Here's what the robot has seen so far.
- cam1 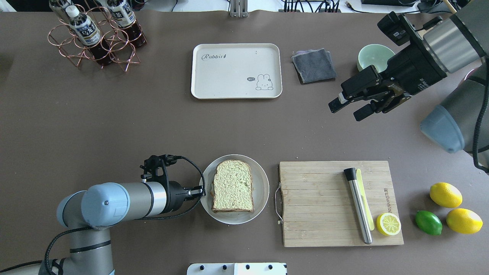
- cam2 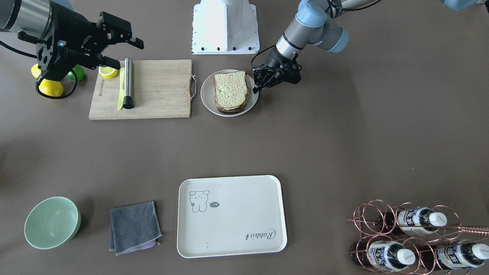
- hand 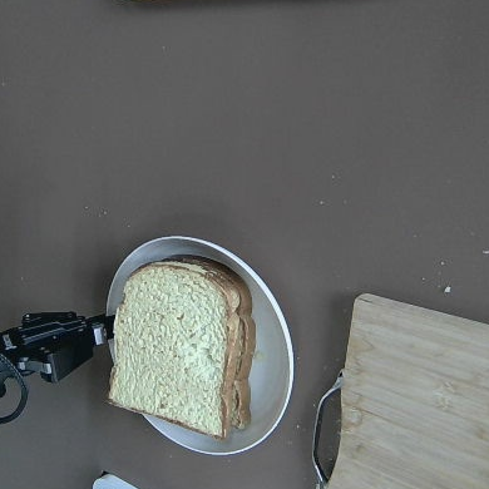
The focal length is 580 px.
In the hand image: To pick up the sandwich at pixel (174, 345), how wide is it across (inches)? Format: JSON {"result_in": 5.0}
